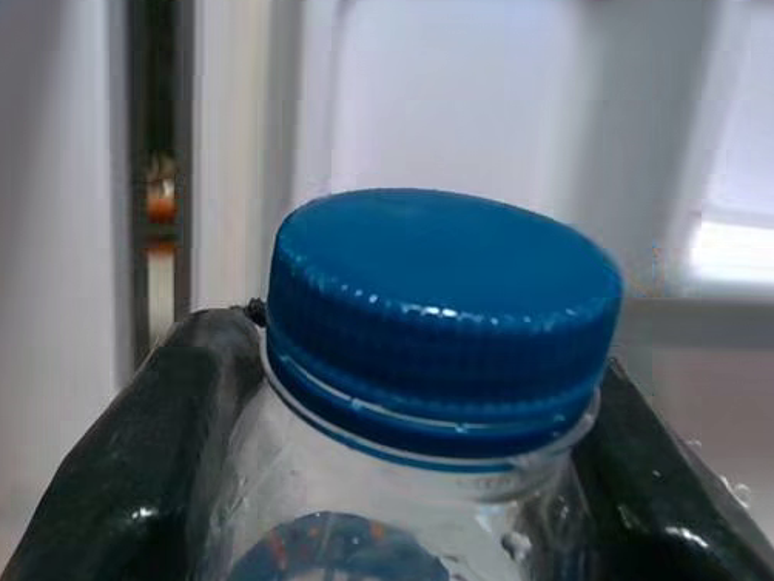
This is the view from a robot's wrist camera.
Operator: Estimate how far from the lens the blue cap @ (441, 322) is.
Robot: The blue cap @ (441, 322) lies at roughly 5.4 cm from the camera.
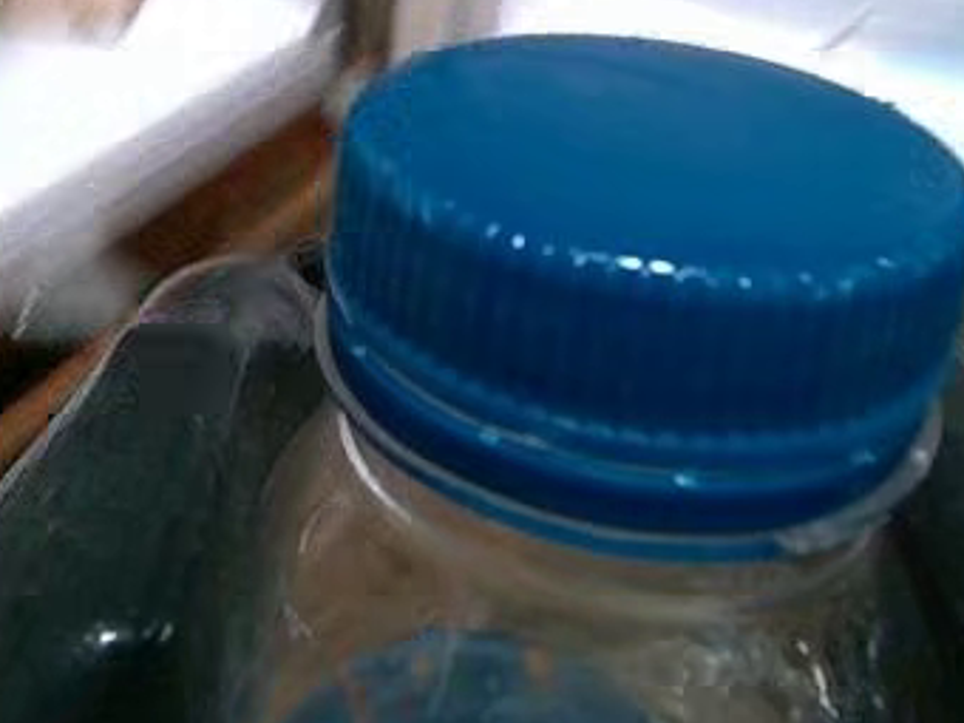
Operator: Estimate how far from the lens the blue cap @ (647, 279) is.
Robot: The blue cap @ (647, 279) lies at roughly 5.5 cm from the camera.
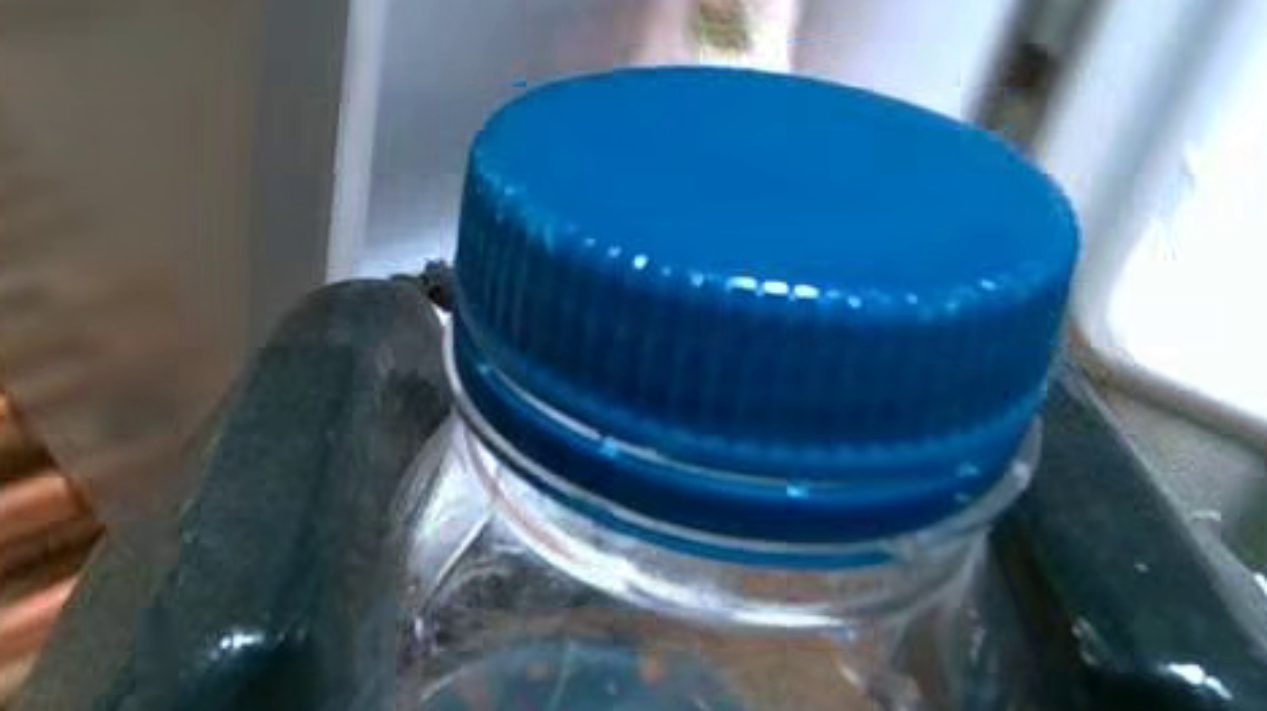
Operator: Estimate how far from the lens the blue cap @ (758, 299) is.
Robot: The blue cap @ (758, 299) lies at roughly 5.5 cm from the camera.
